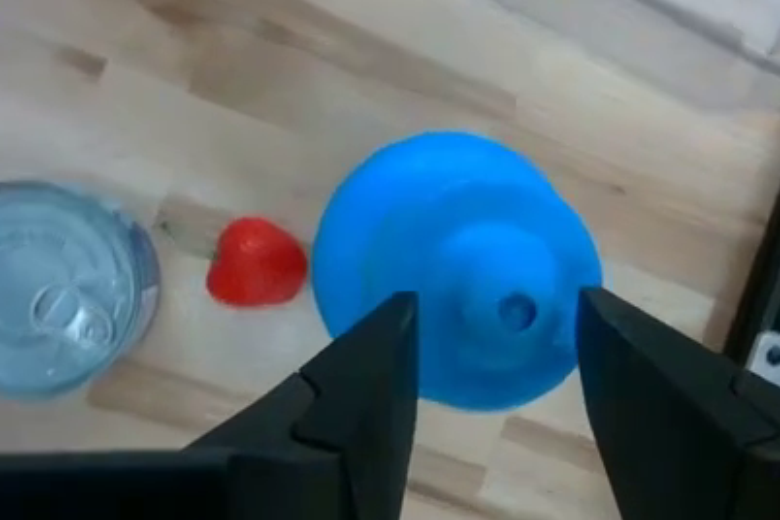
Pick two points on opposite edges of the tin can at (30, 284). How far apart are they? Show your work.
Real size ≈ 8.4 cm
Edge pixels: (30, 181), (30, 396)
Size in the image = 396 - 181 = 215 px
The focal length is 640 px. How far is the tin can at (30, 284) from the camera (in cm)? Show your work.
Depth = focal length * real size / size in the image = 640 * 8.4 / 215 = 25.0 cm
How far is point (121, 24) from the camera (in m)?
0.276
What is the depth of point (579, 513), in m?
0.311
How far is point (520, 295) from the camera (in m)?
0.106
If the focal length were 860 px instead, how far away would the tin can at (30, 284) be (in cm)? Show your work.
Depth = focal length * real size / size in the image = 860 * 8.4 / 215 = 33.6 cm
